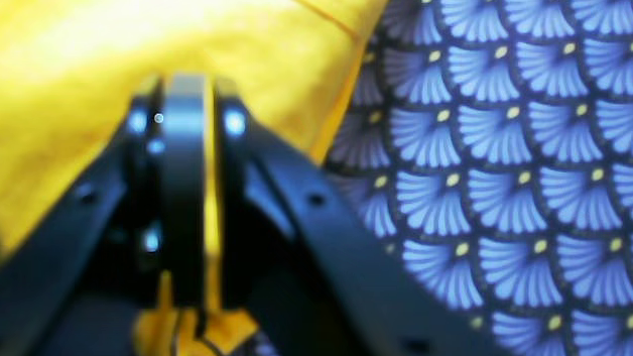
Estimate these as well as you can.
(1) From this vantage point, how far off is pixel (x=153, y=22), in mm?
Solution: 147
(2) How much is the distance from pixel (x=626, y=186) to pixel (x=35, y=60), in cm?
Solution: 21.7
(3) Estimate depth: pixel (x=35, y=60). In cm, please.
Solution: 14.5
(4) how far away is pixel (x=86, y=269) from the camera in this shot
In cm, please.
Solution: 6.7
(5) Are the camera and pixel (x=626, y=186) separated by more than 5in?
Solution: yes
